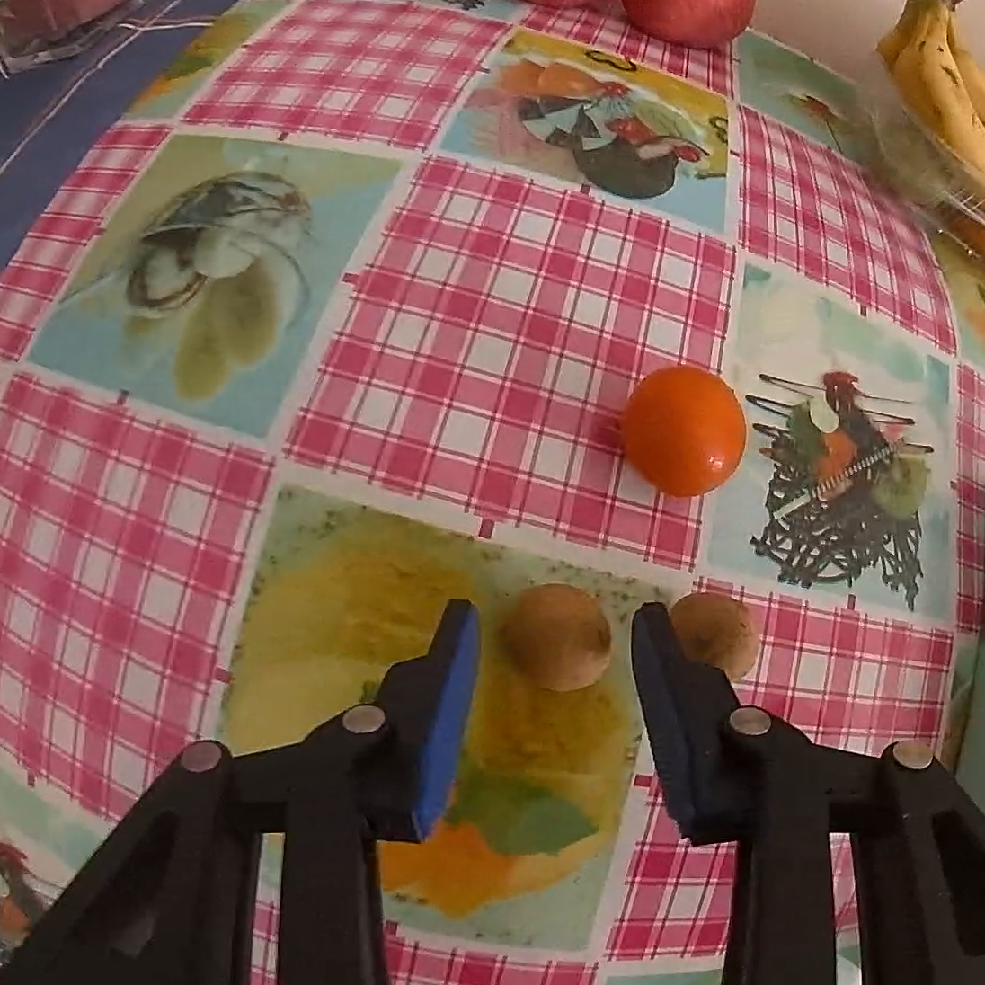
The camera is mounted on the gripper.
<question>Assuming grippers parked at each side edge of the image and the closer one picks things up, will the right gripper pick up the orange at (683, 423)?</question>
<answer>yes</answer>
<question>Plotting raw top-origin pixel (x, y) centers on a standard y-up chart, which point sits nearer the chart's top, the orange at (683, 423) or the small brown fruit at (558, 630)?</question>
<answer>the small brown fruit</answer>
